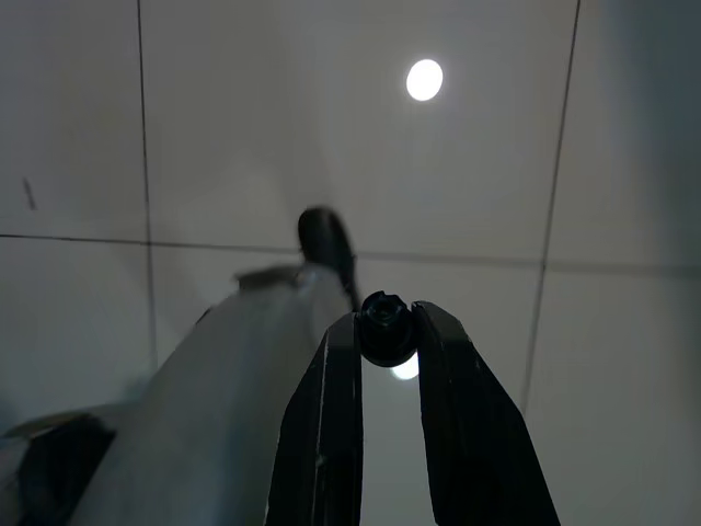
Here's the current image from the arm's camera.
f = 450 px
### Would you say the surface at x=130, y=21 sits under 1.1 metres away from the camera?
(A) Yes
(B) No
(A) Yes

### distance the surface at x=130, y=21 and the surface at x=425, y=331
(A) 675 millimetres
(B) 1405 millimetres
(A) 675 millimetres

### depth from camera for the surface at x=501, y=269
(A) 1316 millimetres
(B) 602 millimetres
(B) 602 millimetres

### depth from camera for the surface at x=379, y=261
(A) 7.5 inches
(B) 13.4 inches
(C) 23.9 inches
(C) 23.9 inches

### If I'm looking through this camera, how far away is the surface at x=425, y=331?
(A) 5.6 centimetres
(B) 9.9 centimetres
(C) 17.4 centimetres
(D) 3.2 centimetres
(B) 9.9 centimetres

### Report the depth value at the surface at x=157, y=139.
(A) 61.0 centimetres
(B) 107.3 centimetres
(A) 61.0 centimetres

